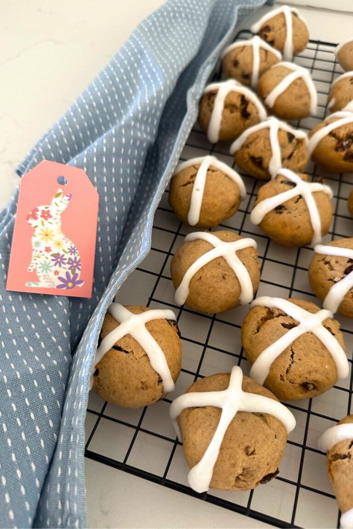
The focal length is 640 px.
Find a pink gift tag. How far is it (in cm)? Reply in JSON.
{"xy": [54, 233], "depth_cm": 35.6}
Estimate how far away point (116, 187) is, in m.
0.39
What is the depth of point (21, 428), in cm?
31.6
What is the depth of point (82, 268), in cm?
36.7
